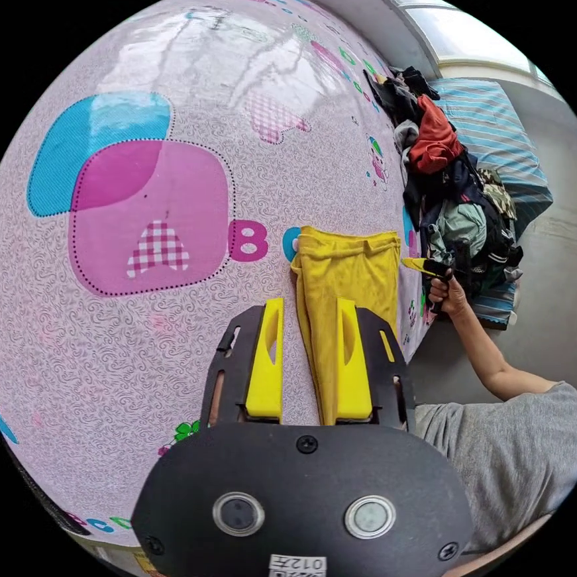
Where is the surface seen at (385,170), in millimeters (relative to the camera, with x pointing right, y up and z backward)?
(222, 283, -355)

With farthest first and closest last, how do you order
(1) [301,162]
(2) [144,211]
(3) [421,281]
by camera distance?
(3) [421,281] → (1) [301,162] → (2) [144,211]

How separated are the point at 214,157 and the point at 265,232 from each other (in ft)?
0.268

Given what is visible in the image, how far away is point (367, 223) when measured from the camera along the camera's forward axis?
0.943 ft

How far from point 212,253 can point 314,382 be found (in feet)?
0.622

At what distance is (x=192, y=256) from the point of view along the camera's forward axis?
13.0 cm

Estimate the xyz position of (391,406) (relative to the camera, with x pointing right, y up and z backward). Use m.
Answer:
(0.039, -0.045, -0.056)

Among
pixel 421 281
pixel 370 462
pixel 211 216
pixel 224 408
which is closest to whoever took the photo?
pixel 370 462

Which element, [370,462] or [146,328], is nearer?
[370,462]

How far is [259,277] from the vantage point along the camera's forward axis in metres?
0.168

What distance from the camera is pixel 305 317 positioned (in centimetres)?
19.8

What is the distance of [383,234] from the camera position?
31.2cm

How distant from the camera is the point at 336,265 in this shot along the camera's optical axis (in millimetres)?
218

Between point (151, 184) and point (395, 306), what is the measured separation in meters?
0.447

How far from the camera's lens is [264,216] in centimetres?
16.6

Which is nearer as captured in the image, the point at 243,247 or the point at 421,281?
the point at 243,247

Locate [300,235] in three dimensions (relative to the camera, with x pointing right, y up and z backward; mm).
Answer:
(11, 52, -177)

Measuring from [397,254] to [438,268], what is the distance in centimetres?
10.0

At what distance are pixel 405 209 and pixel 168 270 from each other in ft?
1.922

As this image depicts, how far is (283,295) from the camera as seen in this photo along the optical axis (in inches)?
7.33

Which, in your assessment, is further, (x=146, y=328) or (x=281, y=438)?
(x=146, y=328)

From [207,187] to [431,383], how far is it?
2.433 m

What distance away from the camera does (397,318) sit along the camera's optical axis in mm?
424
